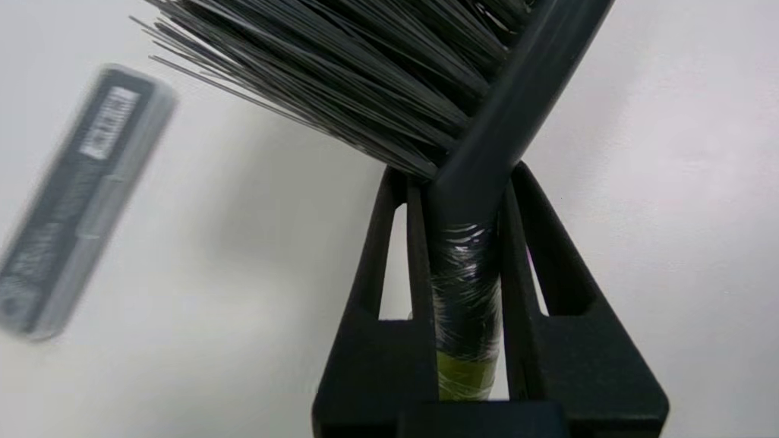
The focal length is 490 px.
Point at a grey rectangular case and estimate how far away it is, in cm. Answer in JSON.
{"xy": [74, 196], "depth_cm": 22.6}
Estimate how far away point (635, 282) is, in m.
0.200
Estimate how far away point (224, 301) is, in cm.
22.1
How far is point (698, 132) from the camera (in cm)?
20.9
